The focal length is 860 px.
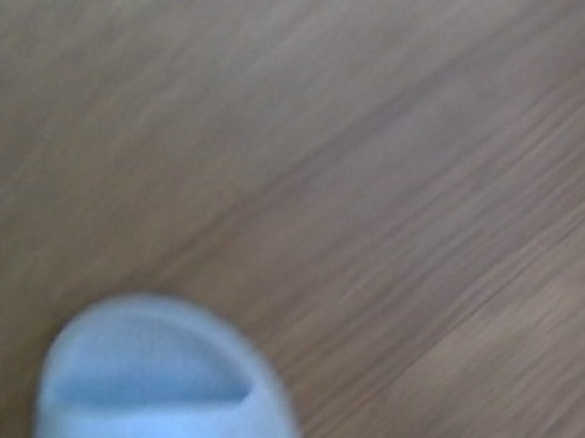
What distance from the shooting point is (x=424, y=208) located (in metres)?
0.39

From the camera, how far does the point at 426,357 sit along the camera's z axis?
366mm

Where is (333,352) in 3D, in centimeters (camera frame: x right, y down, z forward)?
(1.8, 5.7, 36.4)

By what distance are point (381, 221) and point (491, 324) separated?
0.223 feet

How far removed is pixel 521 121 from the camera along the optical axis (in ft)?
1.37

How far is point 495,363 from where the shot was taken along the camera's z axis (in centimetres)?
36.7

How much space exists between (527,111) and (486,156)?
3.5cm

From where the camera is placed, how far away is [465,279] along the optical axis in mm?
382

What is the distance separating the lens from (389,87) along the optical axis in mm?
416

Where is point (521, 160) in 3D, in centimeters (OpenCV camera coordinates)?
(11.1, -2.8, 40.9)

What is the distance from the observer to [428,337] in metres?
0.37

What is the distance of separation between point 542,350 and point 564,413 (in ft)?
0.10

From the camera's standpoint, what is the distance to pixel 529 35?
1.430 ft

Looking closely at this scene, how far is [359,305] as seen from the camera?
37.3cm

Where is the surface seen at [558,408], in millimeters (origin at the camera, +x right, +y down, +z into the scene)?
(116, 83, 361)
